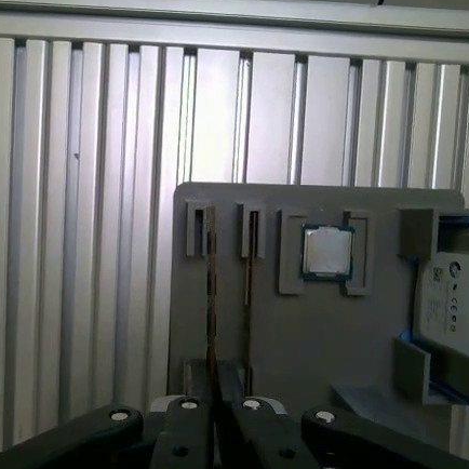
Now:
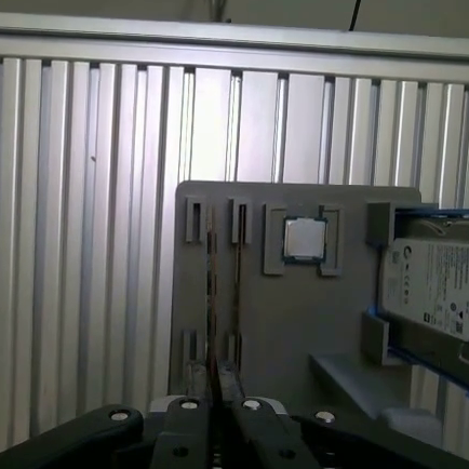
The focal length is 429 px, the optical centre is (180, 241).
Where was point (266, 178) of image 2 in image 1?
[281, 180]
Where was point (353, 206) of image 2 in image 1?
[384, 213]
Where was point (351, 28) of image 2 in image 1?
[381, 2]
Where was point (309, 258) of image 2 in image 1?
[332, 275]
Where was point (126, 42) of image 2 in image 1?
[115, 18]
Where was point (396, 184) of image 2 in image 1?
[433, 186]
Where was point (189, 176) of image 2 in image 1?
[190, 177]
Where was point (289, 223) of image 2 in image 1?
[308, 233]
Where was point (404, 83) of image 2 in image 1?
[444, 67]
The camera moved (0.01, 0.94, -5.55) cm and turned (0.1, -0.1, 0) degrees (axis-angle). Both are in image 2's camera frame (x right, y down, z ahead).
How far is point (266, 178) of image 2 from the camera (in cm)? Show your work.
Same point in image 1: (281, 180)
Lens distortion: small
Without the rotation = (281, 180) rotated by (-0.1, 0.1, 0) degrees = (282, 181)
Disparity in x = 282 - 266 = 16 px
Pixels from centre = 282 - 180 = 102 px
Depth = (focal length * move right - pixels from centre * move ahead) / disparity = (429 * 0.01 - 102 * (-5.55)) / 16 = (4.29 - (-566.1)) / 16 = 570.39 / 16 = 35.6 cm
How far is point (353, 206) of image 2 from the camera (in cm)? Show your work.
Same point in image 1: (384, 213)
Lens distortion: small
Without the rotation = (384, 213) rotated by (-0.1, 0.1, 0) degrees = (385, 214)
Disparity in x = 385 - 353 = 32 px
Pixels from centre = 385 - 180 = 205 px
Depth = (focal length * move right - pixels from centre * move ahead) / disparity = (429 * 0.01 - 205 * (-5.55)) / 32 = (4.29 - (-1137.75)) / 32 = 1142.04 / 32 = 35.7 cm
